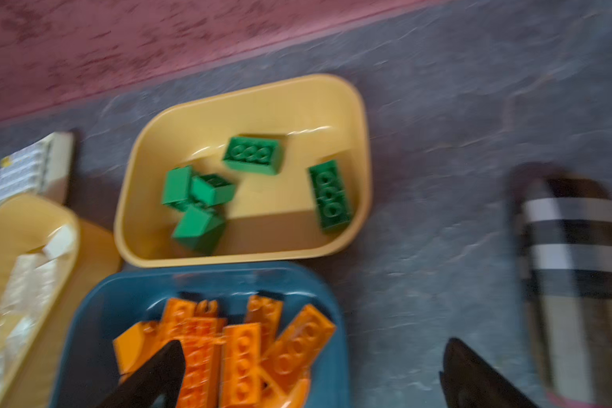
[request] Verify: width of the green brick seen at x=254, y=154 > 2.3 inches?
[reply] No
[request] What is the direct line distance between the green brick seen at x=254, y=154 and the orange lego seen at x=290, y=356? Roughly is fine.
[reply] About 8 inches.
[request] Need depth of the green brick seen at x=254, y=154 from the camera. Roughly is fine.
[reply] Looks like 12 inches.
